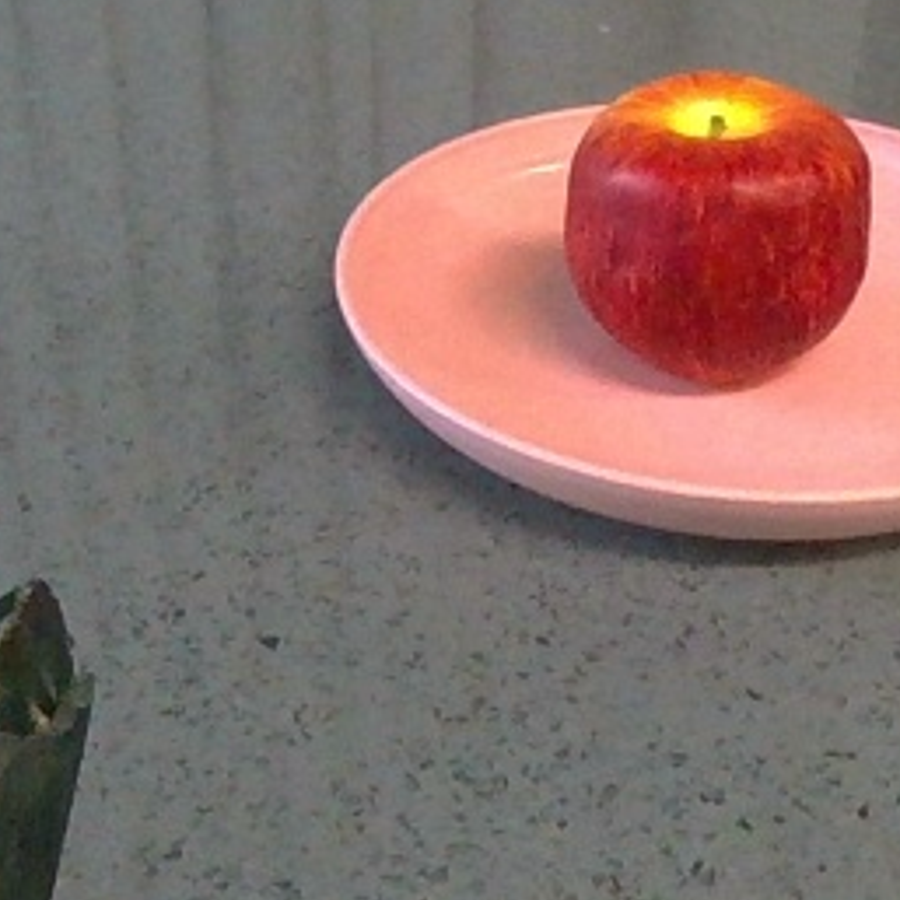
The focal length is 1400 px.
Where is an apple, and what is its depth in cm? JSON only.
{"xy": [723, 183], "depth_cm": 29.8}
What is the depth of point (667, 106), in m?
0.323
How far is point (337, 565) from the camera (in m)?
0.286
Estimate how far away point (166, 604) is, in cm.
27.6
